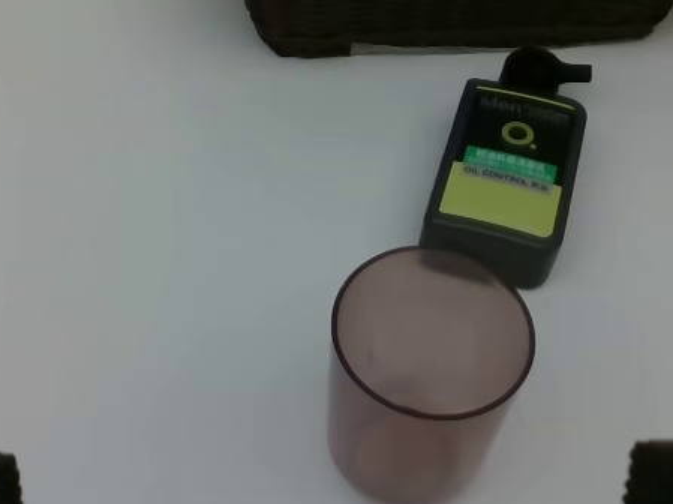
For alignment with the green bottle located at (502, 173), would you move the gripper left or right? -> right
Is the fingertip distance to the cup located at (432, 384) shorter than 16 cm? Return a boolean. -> false
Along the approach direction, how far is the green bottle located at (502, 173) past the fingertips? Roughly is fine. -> 12 in
